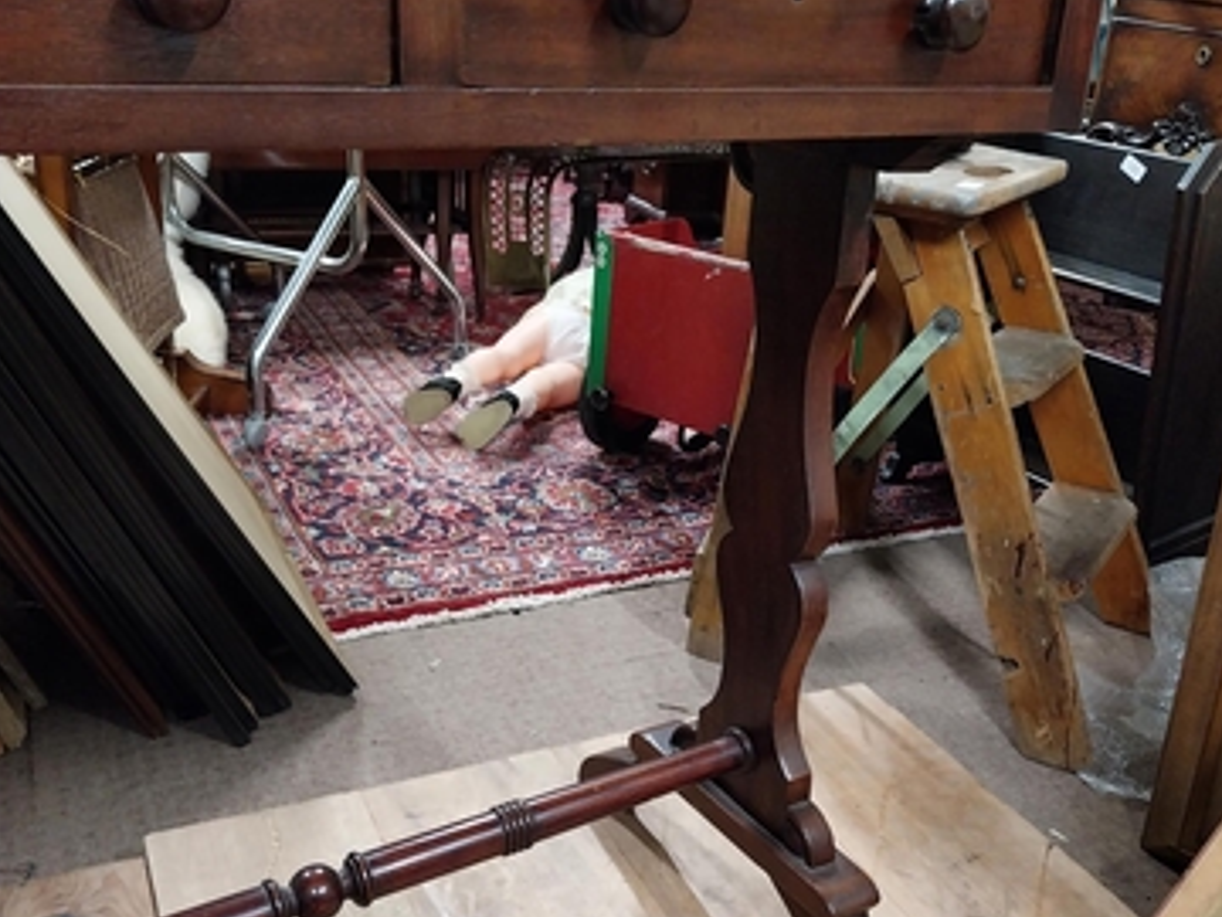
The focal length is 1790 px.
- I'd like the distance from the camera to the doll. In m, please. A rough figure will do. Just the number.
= 2.8
